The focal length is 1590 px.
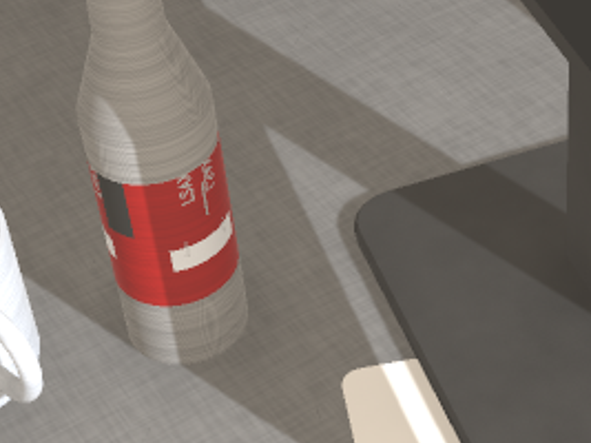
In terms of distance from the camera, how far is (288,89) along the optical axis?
3.024 ft

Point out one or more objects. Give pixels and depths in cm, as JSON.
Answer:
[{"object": "bottle", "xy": [153, 151], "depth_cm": 68.1}]

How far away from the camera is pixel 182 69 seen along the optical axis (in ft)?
2.223

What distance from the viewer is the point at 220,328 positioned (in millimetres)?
763

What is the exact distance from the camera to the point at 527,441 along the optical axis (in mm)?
701

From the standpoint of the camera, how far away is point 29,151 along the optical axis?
903mm

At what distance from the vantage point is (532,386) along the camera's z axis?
2.375ft

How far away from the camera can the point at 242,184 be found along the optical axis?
863 mm
